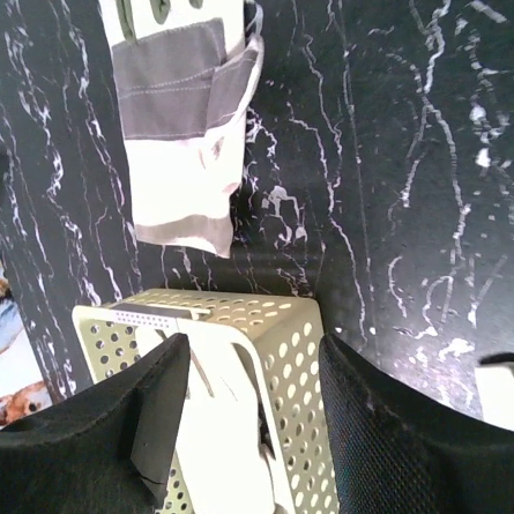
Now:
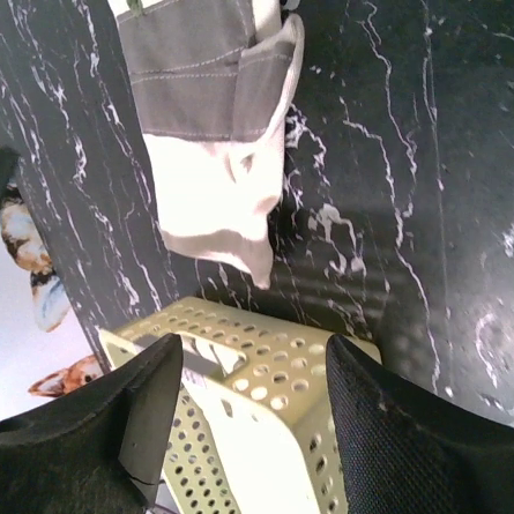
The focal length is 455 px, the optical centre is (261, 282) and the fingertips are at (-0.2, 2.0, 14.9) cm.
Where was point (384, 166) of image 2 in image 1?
[319, 151]
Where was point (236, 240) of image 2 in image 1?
[202, 223]
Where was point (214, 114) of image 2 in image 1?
[190, 118]
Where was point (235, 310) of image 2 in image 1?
[196, 291]
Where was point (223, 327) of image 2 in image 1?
[187, 300]
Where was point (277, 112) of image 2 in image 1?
[242, 101]
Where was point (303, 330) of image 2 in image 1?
[256, 296]
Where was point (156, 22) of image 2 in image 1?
[146, 49]
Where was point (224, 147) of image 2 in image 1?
[197, 142]
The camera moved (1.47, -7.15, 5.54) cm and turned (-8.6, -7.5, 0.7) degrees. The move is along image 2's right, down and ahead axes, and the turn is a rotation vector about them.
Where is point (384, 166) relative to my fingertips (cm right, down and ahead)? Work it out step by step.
In image 1: (319, 151)
Lens distortion: small
Without the rotation = (319, 151) rotated by (8.6, 7.5, -0.7) degrees = (384, 67)
Disparity in y = 67 - 166 = -99 px
Pixels from centre = 67 - 282 = -215 px
Depth = (focal length · move down - pixels from centre · move ahead) / disparity = (455 · (-7.15) - (-215) · 5.54) / (-99) = (-3253.25 - (-1191.1)) / (-99) = -2062.15 / (-99) = 20.8 cm
Right of the camera = (x - centre x) · depth / focal length = (384 - 261) · 20.8 / 455 = 5.6 cm
Down from the camera = (y - centre y) · depth / focal length = (166 - 282) · 20.8 / 455 = -5.3 cm
From the fingertips = (right, down, depth) - fingertips = (5.6, -5.3, 20.8) - (-0.2, 2.0, 14.9) = (5.8, -7.3, 5.9) cm
If I closed now, would that point be between the fingertips? no
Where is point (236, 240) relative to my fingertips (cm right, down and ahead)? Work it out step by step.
In image 1: (202, 223)
Lens distortion: small
Without the rotation = (202, 223) rotated by (8.6, 7.5, -0.7) degrees = (260, 153)
Disparity in y = 153 - 240 = -87 px
Pixels from centre = 153 - 282 = -129 px
Depth = (focal length · move down - pixels from centre · move ahead) / disparity = (455 · (-7.15) - (-129) · 5.54) / (-87) = (-3253.25 - (-714.66)) / (-87) = -2538.59 / (-87) = 29.2 cm
Right of the camera = (x - centre x) · depth / focal length = (236 - 261) · 29.2 / 455 = -1.6 cm
Down from the camera = (y - centre y) · depth / focal length = (240 - 282) · 29.2 / 455 = -2.7 cm
From the fingertips = (right, down, depth) - fingertips = (-1.6, -2.7, 29.2) - (-0.2, 2.0, 14.9) = (-1.4, -4.7, 14.3) cm
If I closed now, would that point be between the fingertips? no
